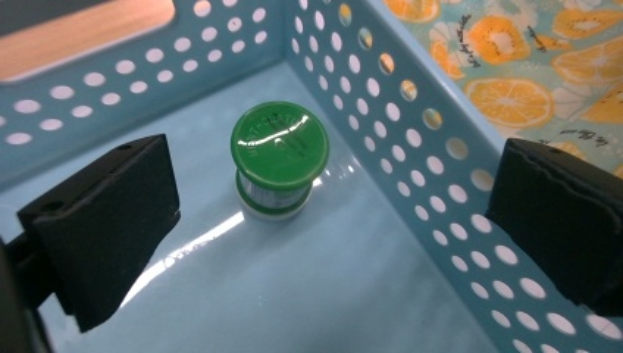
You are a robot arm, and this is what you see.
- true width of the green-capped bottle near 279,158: 3.7 centimetres.
